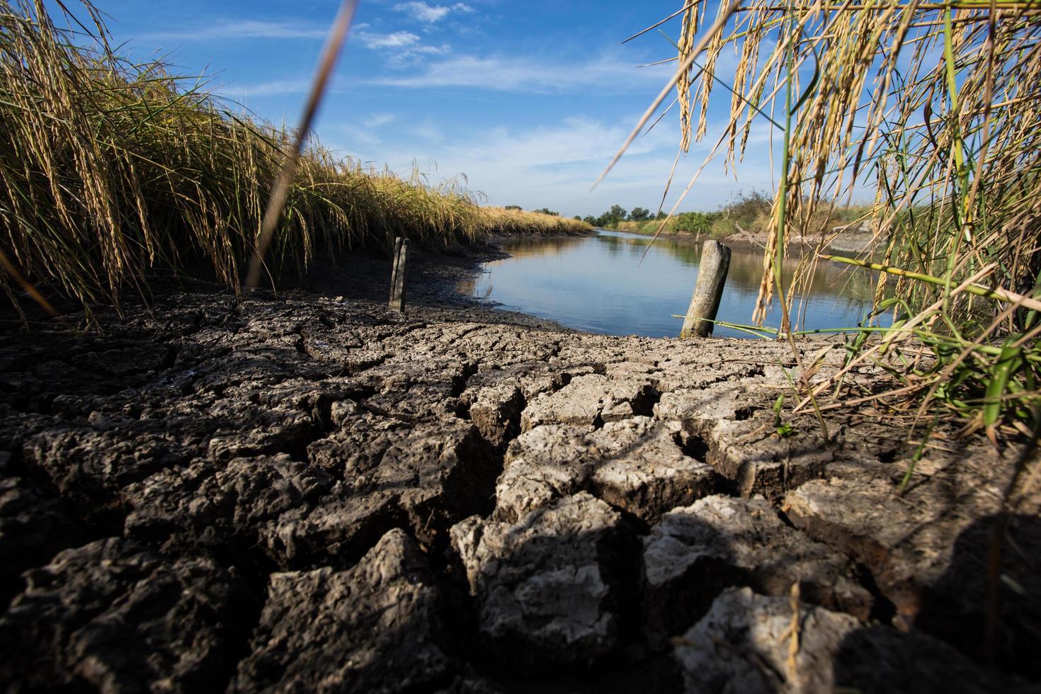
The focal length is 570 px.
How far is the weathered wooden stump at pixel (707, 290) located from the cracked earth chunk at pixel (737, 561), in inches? 40.3 inches
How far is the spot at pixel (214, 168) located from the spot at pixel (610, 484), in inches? 41.0 inches
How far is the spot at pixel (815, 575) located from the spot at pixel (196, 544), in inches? 24.1 inches
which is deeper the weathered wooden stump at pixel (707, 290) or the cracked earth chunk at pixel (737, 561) the weathered wooden stump
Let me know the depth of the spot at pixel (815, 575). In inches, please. 21.3 inches
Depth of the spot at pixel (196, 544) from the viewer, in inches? 22.8 inches
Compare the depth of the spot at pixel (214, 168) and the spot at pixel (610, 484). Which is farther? the spot at pixel (214, 168)
